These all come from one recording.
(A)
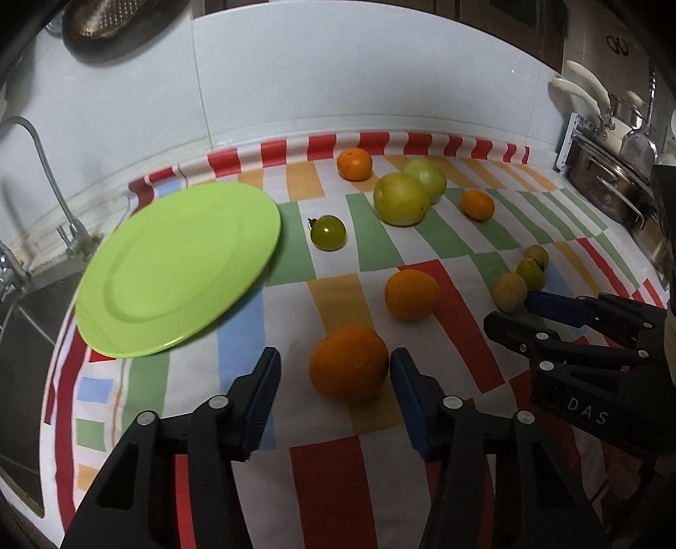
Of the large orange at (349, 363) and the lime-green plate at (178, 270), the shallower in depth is the large orange.
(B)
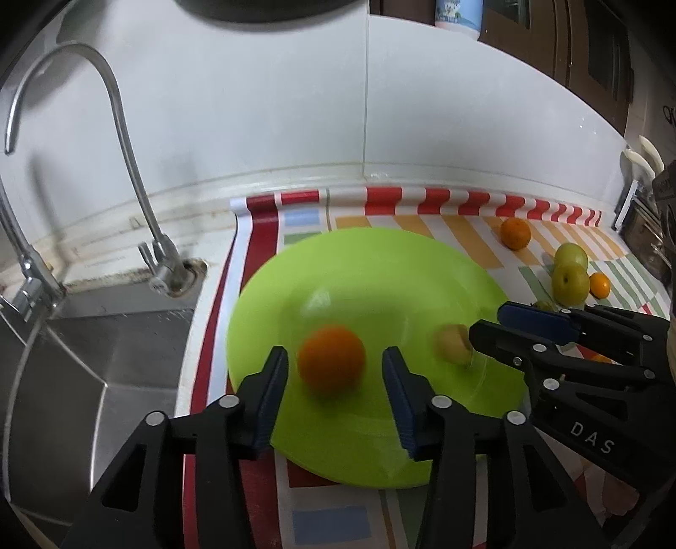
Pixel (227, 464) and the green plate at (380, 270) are 19.9 centimeters apart.
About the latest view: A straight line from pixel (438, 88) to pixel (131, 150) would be 31.6 centimeters long.
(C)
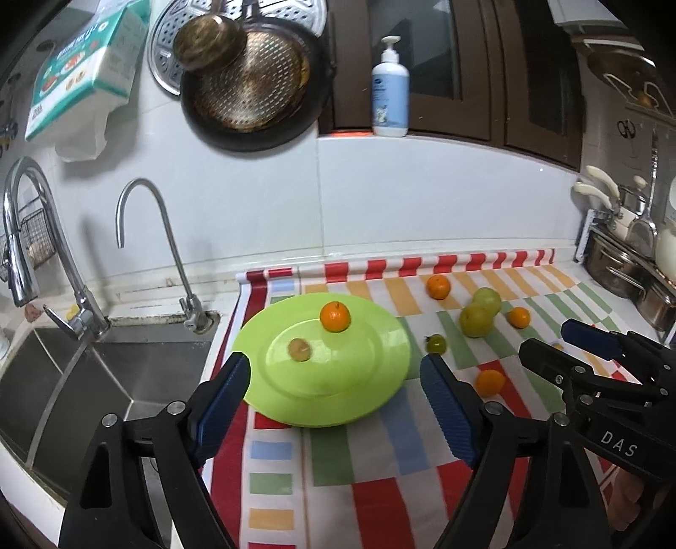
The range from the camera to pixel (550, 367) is 9.9 centimeters.
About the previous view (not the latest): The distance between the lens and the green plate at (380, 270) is 22.7 centimeters.
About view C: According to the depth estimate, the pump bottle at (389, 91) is 31.6 centimeters from the camera.
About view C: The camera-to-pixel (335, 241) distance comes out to 44.7 centimeters.
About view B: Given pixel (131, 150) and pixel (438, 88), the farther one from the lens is pixel (438, 88).
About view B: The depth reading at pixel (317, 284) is 21.5 centimeters.
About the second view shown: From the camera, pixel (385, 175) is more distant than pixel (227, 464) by 24.5 centimeters.
